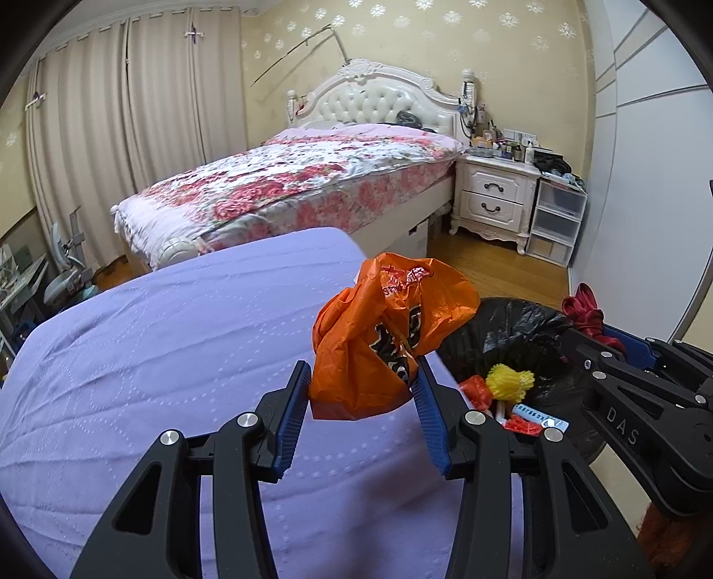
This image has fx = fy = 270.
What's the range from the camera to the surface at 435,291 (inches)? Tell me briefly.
Roughly 5 inches from the viewpoint.
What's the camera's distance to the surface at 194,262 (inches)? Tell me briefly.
About 14 inches from the camera.
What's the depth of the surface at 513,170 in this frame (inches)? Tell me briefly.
Estimated at 51 inches.
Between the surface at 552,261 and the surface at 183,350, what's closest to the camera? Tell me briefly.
The surface at 183,350.
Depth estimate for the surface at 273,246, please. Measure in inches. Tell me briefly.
About 15 inches from the camera.
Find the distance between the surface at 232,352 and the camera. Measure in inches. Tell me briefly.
Looks like 9 inches.
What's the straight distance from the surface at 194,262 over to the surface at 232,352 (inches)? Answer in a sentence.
My estimate is 9 inches.
